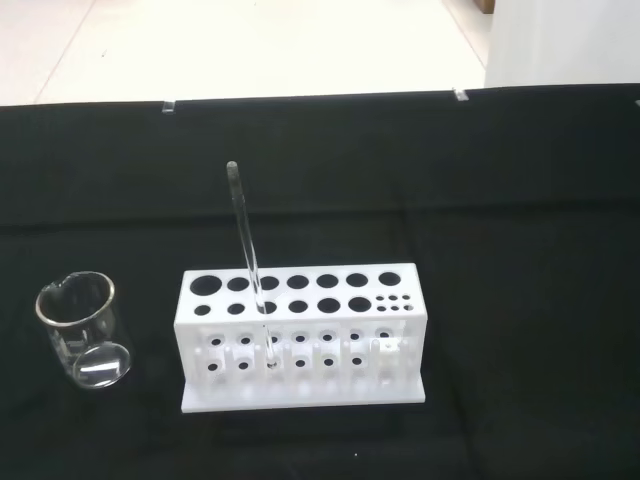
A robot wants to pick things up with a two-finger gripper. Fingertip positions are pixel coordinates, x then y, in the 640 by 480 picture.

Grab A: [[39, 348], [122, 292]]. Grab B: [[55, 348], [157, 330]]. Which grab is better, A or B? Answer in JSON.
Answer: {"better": "A", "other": "finger_hits_object"}

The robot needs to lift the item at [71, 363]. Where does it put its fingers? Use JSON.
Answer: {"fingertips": [[32, 336], [130, 300]]}

